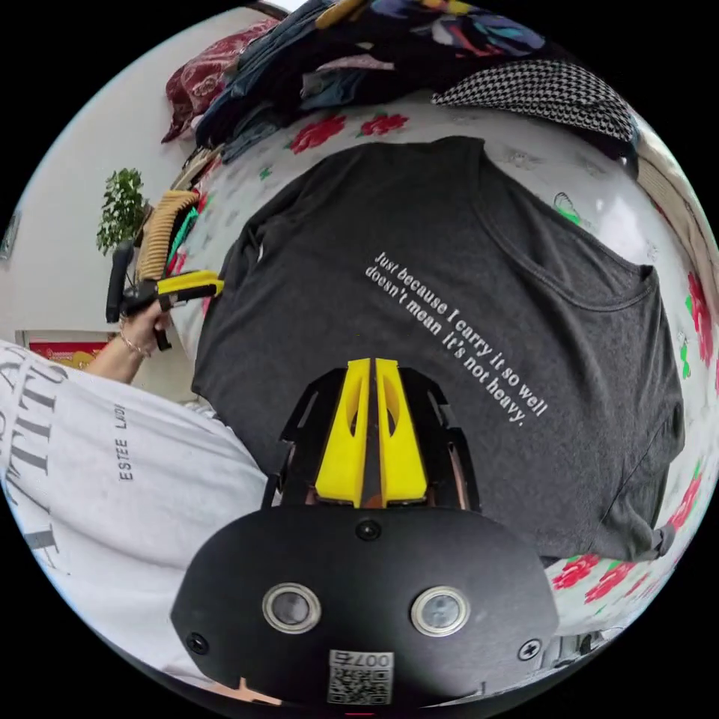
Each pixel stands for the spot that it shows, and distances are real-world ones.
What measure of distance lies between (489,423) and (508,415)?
0.01 m

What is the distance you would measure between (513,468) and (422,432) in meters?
0.12

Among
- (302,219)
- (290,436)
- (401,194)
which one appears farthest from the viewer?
(302,219)

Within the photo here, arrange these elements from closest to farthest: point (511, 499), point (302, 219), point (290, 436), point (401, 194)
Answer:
point (290, 436) < point (511, 499) < point (401, 194) < point (302, 219)

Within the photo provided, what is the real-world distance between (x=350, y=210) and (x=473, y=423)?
0.762 feet

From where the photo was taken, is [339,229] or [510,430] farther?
[339,229]

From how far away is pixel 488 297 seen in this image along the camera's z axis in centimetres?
13.5

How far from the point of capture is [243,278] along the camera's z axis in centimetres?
27.0

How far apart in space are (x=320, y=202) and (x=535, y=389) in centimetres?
28.6

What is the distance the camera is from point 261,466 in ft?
0.76

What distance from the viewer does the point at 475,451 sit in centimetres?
13.8

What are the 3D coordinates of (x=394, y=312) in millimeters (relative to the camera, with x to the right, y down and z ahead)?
(30, -42, 167)

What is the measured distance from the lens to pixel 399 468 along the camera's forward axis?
64 mm

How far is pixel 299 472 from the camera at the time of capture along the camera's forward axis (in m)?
0.06

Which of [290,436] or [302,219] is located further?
[302,219]

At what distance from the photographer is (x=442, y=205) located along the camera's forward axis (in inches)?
5.83

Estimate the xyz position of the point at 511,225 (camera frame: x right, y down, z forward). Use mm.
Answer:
(128, -116, 124)

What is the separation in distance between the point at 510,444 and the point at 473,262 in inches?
5.60

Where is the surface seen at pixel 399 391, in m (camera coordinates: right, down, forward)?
(0.019, 0.012, 0.094)

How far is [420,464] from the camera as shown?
0.211ft

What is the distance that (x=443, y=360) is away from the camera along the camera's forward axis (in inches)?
5.88

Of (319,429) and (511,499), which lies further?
(511,499)

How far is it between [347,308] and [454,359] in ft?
0.34
